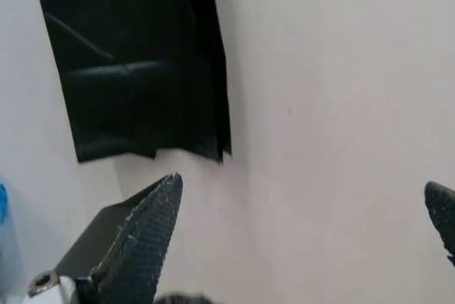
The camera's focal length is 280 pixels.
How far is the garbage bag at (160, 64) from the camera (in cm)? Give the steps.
True size ≈ 27.0 cm
Endpoints: (57, 66), (225, 63)
Size in the image = √((225 − 57)² + (66 − 63)²) = 168 px
Depth = focal length × true size / size in the image = 280 × 27.0 / 168 = 45.0 cm
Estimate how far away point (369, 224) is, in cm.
52.4
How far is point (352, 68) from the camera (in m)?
0.45
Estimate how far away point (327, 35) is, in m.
0.44
